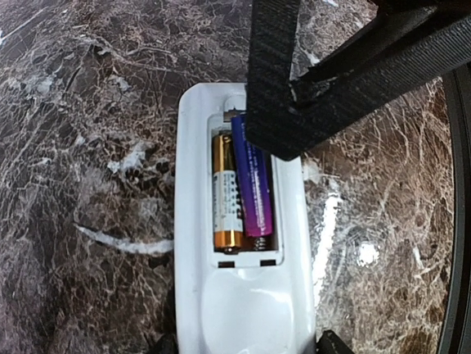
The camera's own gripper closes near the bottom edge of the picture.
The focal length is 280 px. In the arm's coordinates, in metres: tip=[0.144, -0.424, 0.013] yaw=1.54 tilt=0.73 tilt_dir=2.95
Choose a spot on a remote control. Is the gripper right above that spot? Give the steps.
Remote control: at (245, 315)
Spot straight below the gripper: (249, 347)
Error right in the image ~ -0.002 m
Error up in the image ~ 0.014 m
Image right, in the arm's axes = (cos(yaw), sin(yaw)) = (cos(1.54), sin(1.54)) = (0.031, 1.000)
Image up, in the arm's axes = (-sin(yaw), cos(yaw)) = (-1.000, 0.031)
Move = error right * image right + error up * image up = -0.002 * (0.031, 1.000) + 0.014 * (-1.000, 0.031) = (-0.014, -0.002) m
Target = tip + move = (0.144, -0.424) + (-0.014, -0.002) = (0.130, -0.426) m
Length of the move = sqrt((-0.014)**2 + (-0.002)**2) = 0.014 m
Lined up (within 0.02 m)? 0.014 < 0.02, so yes
